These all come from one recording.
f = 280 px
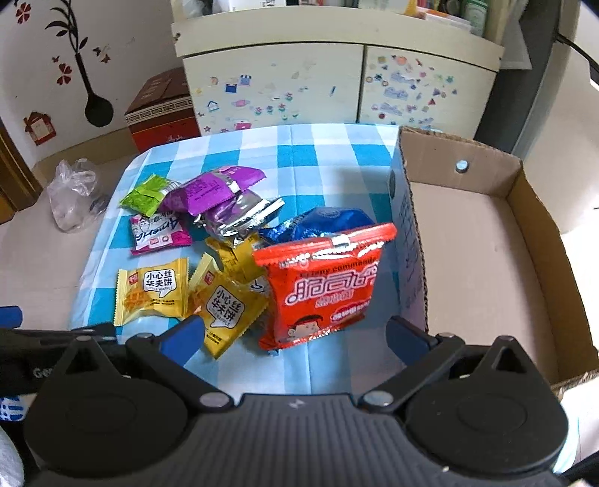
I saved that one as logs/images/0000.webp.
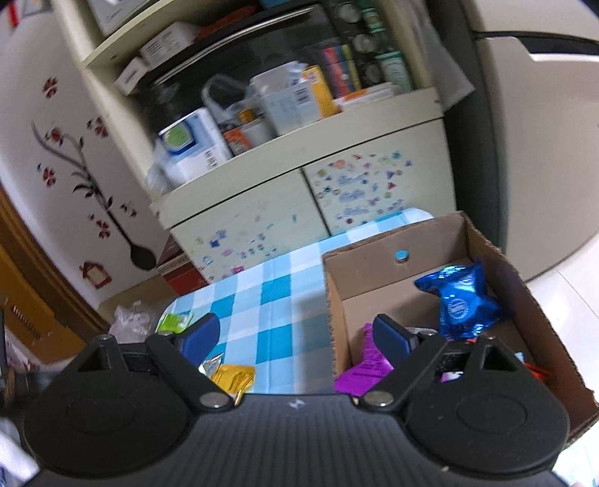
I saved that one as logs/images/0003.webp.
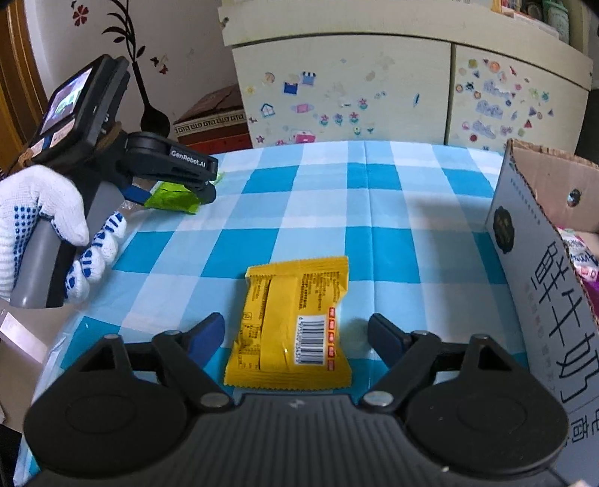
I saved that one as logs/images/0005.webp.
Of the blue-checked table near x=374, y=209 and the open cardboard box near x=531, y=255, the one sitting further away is the blue-checked table.
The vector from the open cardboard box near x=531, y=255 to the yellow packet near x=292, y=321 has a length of 15.1 centimetres.
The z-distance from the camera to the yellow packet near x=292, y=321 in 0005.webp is 14.4 centimetres.
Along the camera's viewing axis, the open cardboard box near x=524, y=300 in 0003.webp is 19.2 centimetres out.
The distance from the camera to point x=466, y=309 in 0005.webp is 15.2 centimetres.
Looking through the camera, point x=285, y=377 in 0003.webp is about 30.8 centimetres away.
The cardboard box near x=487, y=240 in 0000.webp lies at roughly 26.6 centimetres from the camera.
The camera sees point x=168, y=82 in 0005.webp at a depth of 69.6 centimetres.
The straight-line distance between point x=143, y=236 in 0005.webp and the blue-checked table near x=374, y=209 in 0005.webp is 22.7 centimetres.
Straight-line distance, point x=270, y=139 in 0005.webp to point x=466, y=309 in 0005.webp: 30.1 centimetres.
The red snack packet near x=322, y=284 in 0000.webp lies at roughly 17.0 centimetres from the camera.
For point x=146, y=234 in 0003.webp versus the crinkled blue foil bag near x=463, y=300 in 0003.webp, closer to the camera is the crinkled blue foil bag near x=463, y=300 in 0003.webp.
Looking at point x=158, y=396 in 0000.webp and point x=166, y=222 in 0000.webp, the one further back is point x=166, y=222 in 0000.webp.
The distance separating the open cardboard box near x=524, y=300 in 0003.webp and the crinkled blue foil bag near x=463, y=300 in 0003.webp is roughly 6.6 centimetres.
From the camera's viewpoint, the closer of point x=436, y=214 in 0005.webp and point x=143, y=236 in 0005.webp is point x=436, y=214 in 0005.webp.
